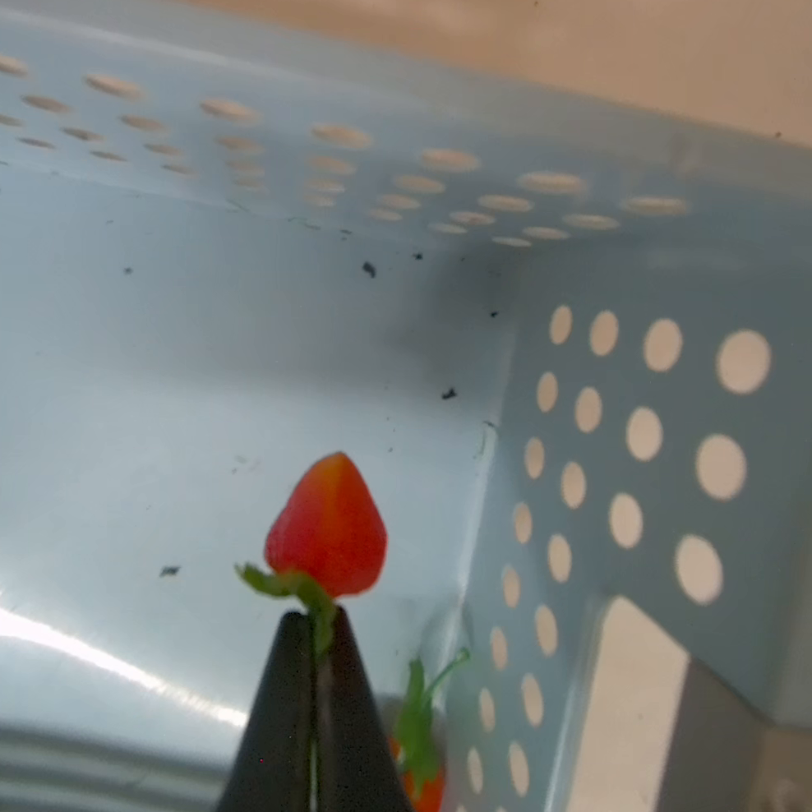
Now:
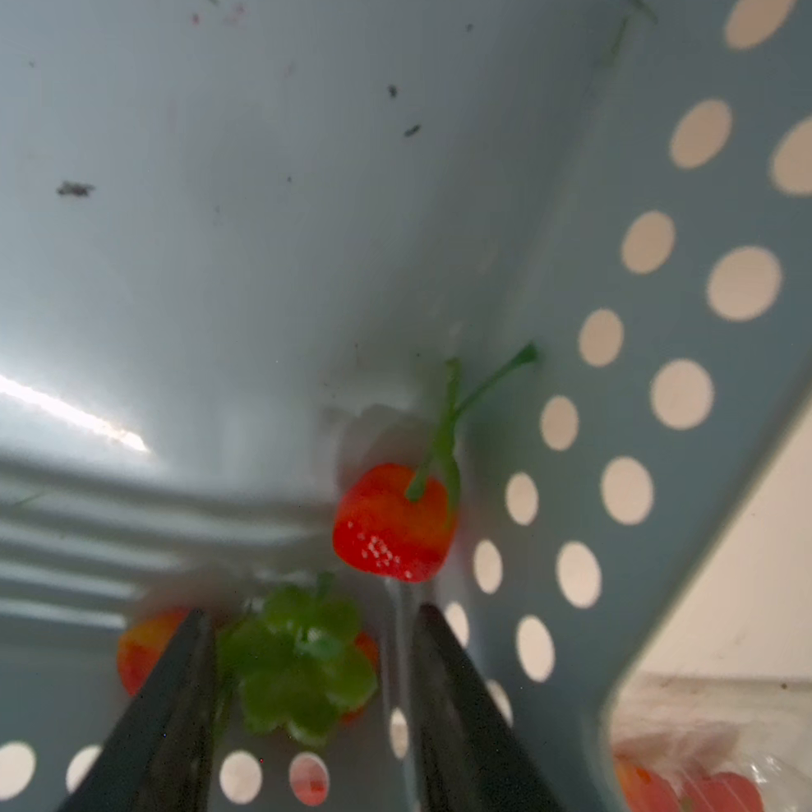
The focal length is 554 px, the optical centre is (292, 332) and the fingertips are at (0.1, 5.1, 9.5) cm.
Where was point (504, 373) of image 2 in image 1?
[458, 667]
